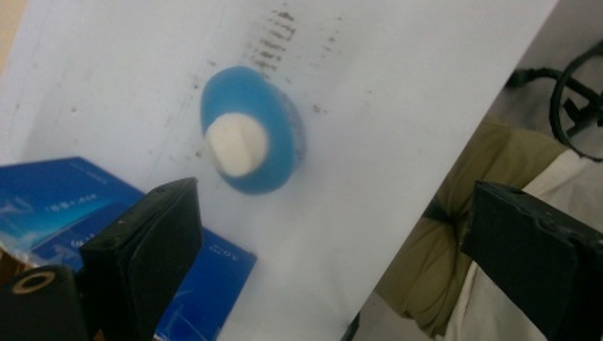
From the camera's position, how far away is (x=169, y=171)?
1.190 feet

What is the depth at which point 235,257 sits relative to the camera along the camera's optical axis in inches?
13.55

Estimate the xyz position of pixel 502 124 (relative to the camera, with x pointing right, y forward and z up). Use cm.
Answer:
(32.8, 50.0, 7.6)

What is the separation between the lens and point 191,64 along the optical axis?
343 millimetres

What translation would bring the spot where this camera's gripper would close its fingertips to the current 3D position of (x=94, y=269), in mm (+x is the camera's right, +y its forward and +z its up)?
(-50, -54, -12)

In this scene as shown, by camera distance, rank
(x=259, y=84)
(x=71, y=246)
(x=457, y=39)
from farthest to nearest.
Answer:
(x=457, y=39), (x=71, y=246), (x=259, y=84)

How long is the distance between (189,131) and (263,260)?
176mm

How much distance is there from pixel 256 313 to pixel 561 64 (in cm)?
109.8

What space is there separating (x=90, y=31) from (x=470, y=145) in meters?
0.542

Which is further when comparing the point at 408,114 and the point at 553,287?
the point at 408,114

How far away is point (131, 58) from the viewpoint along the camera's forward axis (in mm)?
346

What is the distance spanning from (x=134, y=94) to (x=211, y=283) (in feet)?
0.755

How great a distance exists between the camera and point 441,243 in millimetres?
506

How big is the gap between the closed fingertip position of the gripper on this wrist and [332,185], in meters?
0.243

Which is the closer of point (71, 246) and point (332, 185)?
point (71, 246)

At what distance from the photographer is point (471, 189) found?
19.70 inches

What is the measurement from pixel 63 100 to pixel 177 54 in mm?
149

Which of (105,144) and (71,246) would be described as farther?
(105,144)

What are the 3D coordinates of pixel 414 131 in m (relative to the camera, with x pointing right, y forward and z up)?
(0.125, 0.341, 0.044)

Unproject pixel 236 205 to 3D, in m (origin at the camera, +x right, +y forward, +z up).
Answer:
(-0.077, 0.364, -0.040)

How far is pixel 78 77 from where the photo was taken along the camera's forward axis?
35.3cm

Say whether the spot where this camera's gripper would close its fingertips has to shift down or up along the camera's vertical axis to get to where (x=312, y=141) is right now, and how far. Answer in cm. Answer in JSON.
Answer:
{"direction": "up", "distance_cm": 4.1}

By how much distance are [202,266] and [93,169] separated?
0.178 meters

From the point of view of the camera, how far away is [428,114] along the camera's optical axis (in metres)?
0.338

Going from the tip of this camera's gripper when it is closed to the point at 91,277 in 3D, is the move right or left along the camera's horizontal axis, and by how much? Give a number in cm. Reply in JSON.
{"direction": "left", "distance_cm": 5.1}

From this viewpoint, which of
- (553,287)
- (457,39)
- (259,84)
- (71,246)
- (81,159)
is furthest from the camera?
(81,159)

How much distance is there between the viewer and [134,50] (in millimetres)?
344
